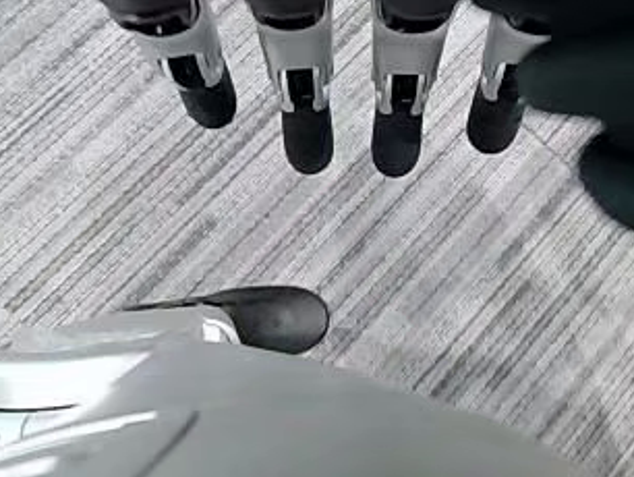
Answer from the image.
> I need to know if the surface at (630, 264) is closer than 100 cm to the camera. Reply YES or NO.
YES
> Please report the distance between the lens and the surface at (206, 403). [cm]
16.4 cm
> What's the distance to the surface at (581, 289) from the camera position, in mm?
538 mm
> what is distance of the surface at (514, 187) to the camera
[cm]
54.6 cm
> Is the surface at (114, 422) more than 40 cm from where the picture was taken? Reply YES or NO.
NO
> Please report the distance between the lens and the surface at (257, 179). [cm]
53.1 cm
